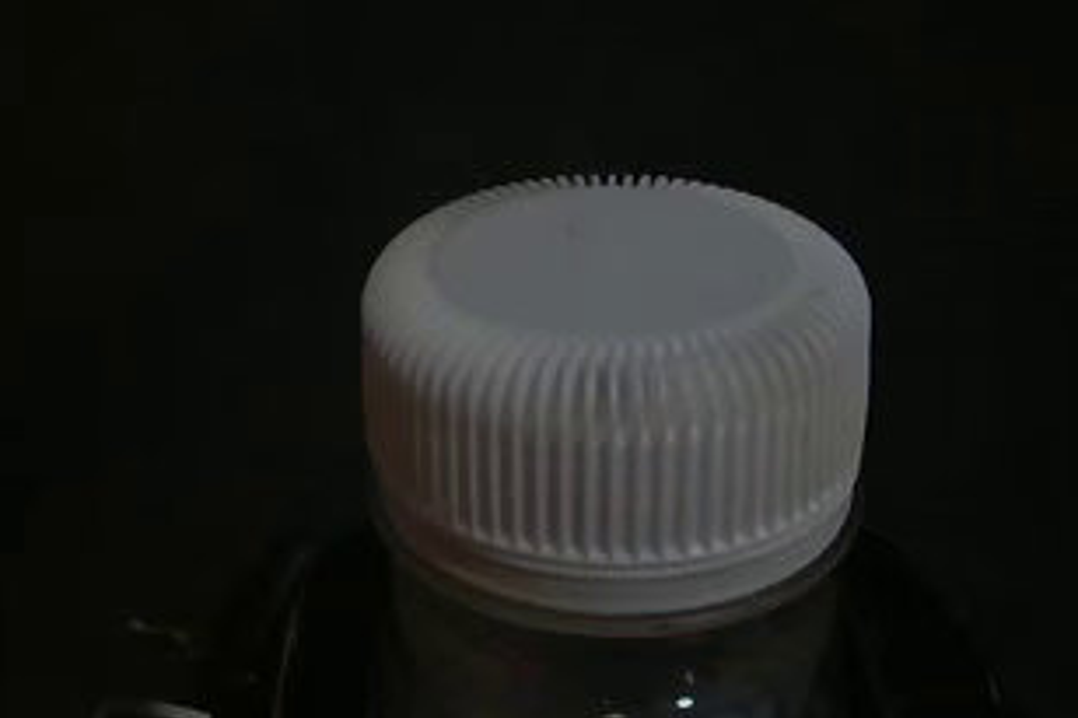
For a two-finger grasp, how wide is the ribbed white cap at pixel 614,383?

2.6 centimeters.

